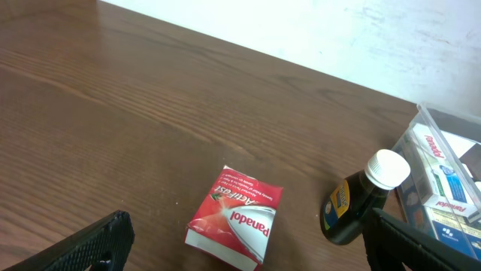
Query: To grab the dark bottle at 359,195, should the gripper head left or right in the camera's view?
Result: right
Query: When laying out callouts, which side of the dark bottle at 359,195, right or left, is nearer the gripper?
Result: left
